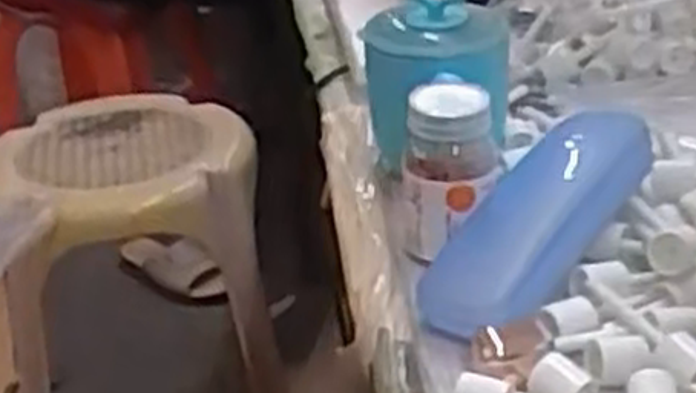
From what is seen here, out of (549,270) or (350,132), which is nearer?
(549,270)

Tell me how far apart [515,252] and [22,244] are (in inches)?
33.67

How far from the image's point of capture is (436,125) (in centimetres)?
57.2

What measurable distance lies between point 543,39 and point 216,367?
1008mm

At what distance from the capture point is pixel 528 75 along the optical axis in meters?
0.78

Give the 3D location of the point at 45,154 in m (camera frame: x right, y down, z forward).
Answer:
(-0.389, -0.054, 1.537)

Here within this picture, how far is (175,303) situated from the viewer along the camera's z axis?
200.8 centimetres

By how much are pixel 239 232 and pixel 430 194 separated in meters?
1.01

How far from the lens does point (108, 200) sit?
1411mm

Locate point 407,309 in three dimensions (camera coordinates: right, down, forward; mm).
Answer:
(27, 52, 548)

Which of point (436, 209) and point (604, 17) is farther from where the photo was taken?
point (604, 17)

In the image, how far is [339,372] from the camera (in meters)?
1.59

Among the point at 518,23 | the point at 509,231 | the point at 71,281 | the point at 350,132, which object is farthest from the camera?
the point at 71,281

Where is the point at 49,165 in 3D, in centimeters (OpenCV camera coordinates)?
(-37.8, -4.0, 152.0)

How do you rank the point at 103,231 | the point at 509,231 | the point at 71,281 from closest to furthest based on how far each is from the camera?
the point at 509,231 → the point at 103,231 → the point at 71,281

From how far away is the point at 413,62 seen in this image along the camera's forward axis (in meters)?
0.65

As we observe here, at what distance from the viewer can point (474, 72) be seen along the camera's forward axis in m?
0.63

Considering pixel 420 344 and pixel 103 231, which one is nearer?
pixel 420 344

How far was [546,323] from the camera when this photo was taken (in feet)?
1.72

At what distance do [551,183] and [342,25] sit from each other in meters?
0.49

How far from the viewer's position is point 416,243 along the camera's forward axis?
597 mm

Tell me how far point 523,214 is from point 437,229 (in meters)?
0.04

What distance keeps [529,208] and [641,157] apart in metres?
0.06
